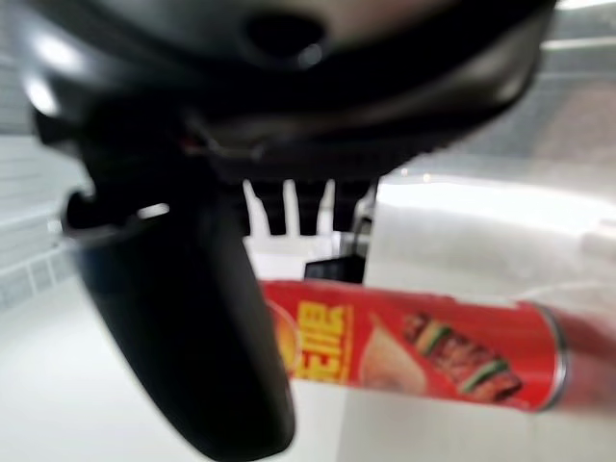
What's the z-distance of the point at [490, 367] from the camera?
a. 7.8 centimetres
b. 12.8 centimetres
b
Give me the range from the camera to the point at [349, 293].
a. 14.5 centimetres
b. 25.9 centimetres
a
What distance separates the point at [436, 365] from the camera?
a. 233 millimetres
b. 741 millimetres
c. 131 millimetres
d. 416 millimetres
c
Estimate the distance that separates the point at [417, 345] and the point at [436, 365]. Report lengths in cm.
1.2 centimetres
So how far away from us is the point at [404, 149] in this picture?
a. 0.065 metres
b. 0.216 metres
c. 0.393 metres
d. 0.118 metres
a
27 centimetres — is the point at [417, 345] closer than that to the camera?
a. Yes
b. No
a
